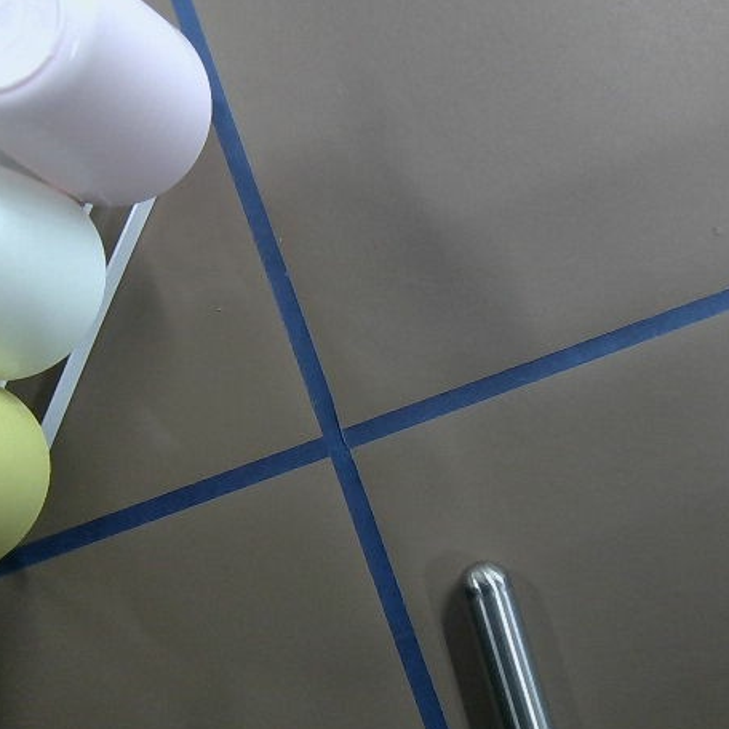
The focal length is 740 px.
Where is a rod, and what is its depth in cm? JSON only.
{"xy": [486, 584], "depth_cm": 32.7}
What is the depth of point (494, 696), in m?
0.327
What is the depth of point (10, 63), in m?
0.208
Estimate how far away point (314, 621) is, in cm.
33.9
